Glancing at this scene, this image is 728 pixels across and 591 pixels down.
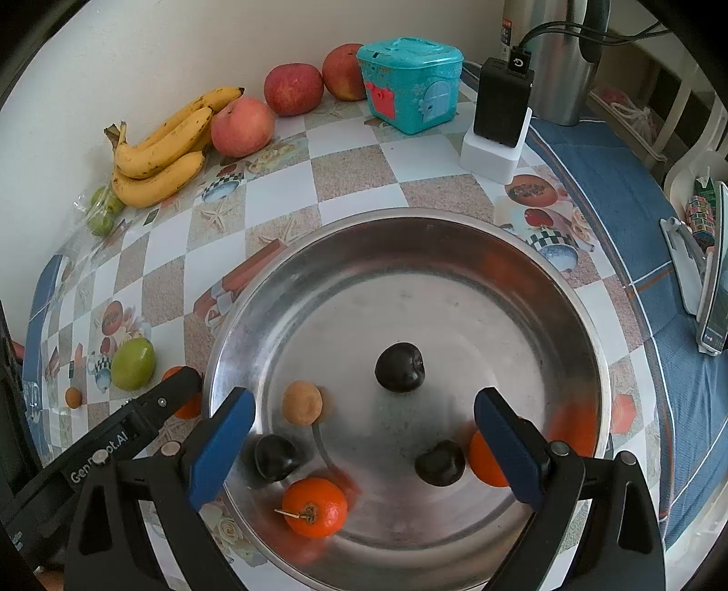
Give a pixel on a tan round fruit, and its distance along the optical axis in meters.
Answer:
[301,403], 0.147 meters

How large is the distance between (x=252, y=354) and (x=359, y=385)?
0.230 ft

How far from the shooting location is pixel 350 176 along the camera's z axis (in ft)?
0.716

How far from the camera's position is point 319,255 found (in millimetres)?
167

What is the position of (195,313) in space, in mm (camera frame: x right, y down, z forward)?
(-137, 1, 200)

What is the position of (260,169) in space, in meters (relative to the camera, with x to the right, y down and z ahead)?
(-0.103, -0.144, 0.242)

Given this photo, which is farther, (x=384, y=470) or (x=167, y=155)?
(x=167, y=155)

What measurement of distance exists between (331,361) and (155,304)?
0.186m

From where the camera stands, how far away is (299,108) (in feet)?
0.852

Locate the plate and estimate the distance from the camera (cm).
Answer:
(410, 255), 17.5 cm

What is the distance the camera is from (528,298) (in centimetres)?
15.1

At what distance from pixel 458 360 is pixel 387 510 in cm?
10.2

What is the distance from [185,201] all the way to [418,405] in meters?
0.308

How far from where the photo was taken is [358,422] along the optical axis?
15.7 centimetres

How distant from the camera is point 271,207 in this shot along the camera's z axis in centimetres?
22.0

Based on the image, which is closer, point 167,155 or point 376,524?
point 376,524

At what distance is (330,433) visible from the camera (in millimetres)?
157

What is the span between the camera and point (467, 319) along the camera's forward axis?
0.166 m

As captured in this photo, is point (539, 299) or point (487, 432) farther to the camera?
point (539, 299)
